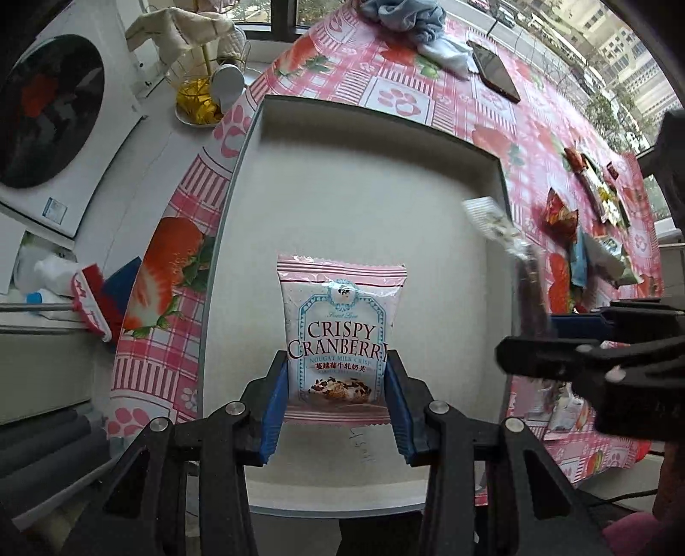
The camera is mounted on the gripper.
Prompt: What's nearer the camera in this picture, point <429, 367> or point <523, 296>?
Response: Point <523, 296> is closer.

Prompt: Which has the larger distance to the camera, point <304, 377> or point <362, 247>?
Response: I think point <362, 247>.

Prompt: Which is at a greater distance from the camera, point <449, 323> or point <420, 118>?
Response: Looks like point <420, 118>.

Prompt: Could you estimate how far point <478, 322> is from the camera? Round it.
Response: I'd estimate 19 cm.

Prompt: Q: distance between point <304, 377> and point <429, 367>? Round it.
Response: About 11 cm apart.

